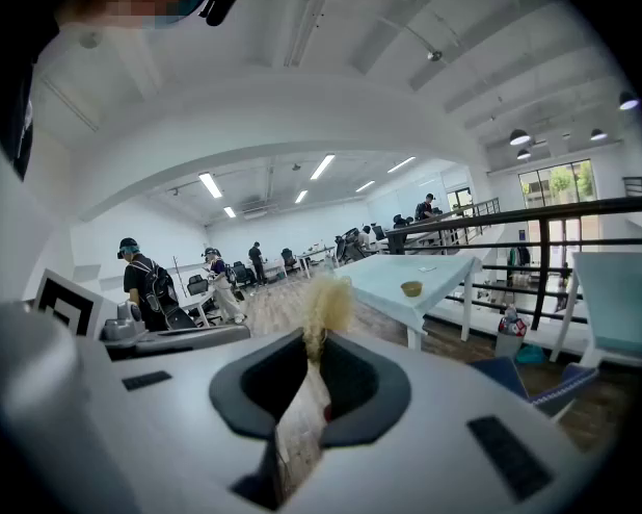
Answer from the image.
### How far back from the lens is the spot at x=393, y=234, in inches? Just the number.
70.8

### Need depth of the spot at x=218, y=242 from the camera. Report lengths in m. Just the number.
5.438

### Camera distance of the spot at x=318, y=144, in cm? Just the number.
148.0

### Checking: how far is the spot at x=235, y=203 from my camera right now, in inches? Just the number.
208.5

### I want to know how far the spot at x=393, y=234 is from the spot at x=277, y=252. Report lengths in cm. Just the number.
482.5

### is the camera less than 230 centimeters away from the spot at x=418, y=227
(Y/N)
Y

